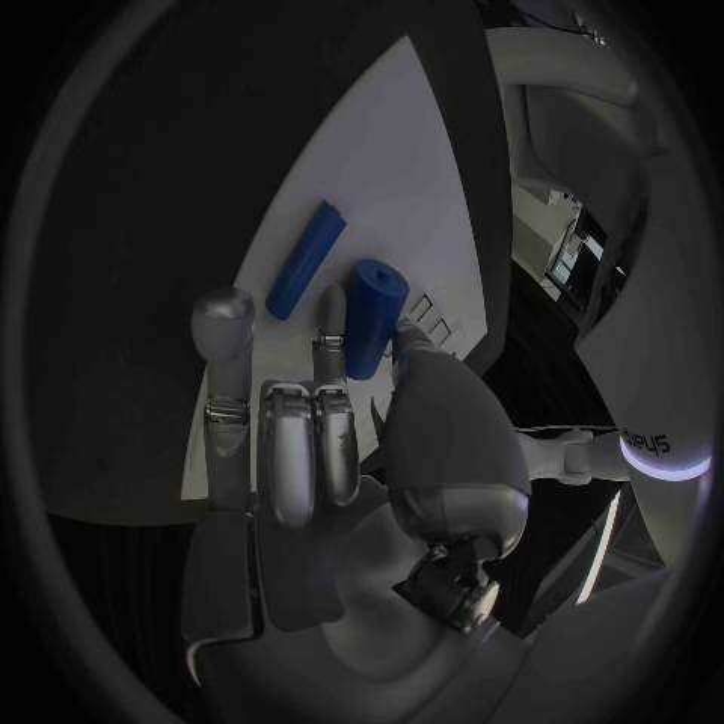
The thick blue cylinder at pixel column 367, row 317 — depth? about 10.9 centimetres
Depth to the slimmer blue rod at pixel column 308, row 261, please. about 8.8 centimetres
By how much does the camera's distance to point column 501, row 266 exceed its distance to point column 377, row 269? about 10.9 centimetres
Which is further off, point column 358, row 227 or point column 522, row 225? point column 522, row 225
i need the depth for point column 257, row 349 about 11.8 centimetres
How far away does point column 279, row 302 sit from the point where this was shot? about 9.4 centimetres
